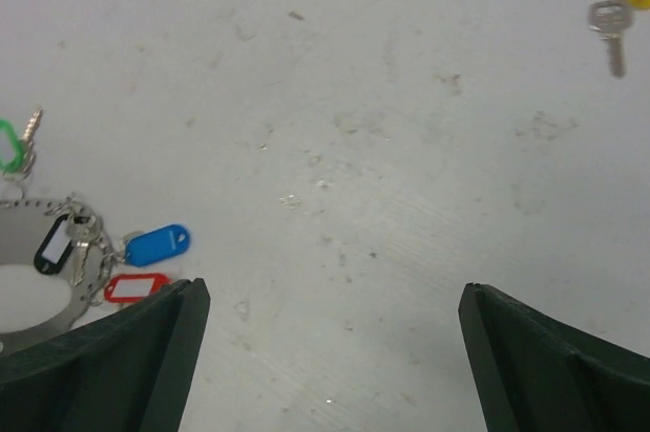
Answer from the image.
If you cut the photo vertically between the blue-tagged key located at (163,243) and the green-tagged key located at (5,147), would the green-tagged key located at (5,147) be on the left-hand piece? Yes
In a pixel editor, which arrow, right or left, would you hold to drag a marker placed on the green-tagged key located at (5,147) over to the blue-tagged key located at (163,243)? Right
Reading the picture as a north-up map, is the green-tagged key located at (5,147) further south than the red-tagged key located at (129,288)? No
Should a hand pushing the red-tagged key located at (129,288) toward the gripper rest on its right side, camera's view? No
